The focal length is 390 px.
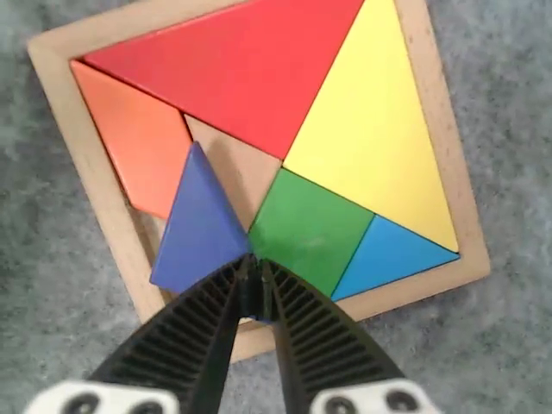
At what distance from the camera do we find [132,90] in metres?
0.13

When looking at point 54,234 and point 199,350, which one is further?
point 54,234

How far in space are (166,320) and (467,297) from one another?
0.371ft

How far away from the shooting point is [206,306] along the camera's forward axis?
10.4 cm

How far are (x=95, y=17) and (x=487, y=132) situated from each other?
0.455 ft

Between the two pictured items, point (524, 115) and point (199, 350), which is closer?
point (199, 350)

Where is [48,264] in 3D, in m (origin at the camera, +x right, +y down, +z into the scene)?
(-0.079, 0.022, 0.140)

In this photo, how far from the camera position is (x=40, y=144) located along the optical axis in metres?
0.13

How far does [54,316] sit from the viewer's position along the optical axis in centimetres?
14.2

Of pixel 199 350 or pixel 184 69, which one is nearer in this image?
pixel 199 350

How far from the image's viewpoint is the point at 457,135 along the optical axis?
0.431 ft

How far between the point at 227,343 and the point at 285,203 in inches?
2.00

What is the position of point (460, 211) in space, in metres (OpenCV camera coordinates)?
(0.065, 0.003, 0.135)

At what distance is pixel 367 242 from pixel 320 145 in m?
0.04

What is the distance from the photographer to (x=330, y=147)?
13.1 cm

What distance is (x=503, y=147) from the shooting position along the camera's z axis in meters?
0.14

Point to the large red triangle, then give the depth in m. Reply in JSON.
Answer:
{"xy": [232, 73], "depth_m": 0.126}

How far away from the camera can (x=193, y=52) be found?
0.13 m
